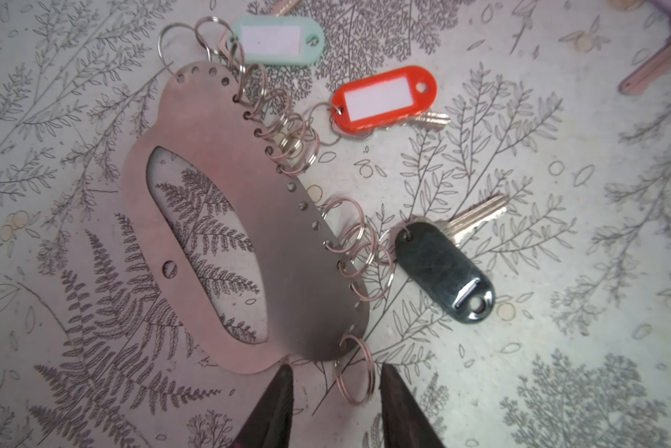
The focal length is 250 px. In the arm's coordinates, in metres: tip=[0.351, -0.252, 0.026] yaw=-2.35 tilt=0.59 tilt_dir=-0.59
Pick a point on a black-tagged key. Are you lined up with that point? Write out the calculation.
Black-tagged key: pixel (432, 260)
Going straight down, the gripper lands at: (340, 362)
Error right in the image ~ 0.040 m
Error up in the image ~ 0.042 m
Image right, in the arm's axes = (cos(yaw), sin(yaw)) = (cos(-2.35), sin(-2.35)) = (-0.703, -0.711)
Image up, in the arm's axes = (-sin(yaw), cos(yaw)) = (0.711, -0.703)
Move = error right * image right + error up * image up = 0.040 * (-0.703, -0.711) + 0.042 * (0.711, -0.703) = (0.002, -0.058) m
New position = tip + move = (0.351, -0.252) + (0.002, -0.058) = (0.353, -0.310) m
Distance to move = sqrt(0.002**2 + (-0.058)**2) = 0.058 m
Lined up (within 0.02 m)? 0.058 >= 0.02, so no
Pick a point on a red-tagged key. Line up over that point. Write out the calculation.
Red-tagged key: pixel (377, 101)
Going straight down, the gripper lands at: (340, 362)
Error right in the image ~ 0.018 m
Error up in the image ~ 0.111 m
Image right, in the arm's axes = (cos(yaw), sin(yaw)) = (cos(-2.35), sin(-2.35)) = (-0.703, -0.711)
Image up, in the arm's axes = (-sin(yaw), cos(yaw)) = (0.711, -0.703)
Move = error right * image right + error up * image up = 0.018 * (-0.703, -0.711) + 0.111 * (0.711, -0.703) = (0.066, -0.091) m
New position = tip + move = (0.351, -0.252) + (0.066, -0.091) = (0.417, -0.343) m
Distance to move = sqrt(0.066**2 + (-0.091)**2) = 0.112 m
Lined up to begin with (within 0.02 m)? 0.112 >= 0.02, so no
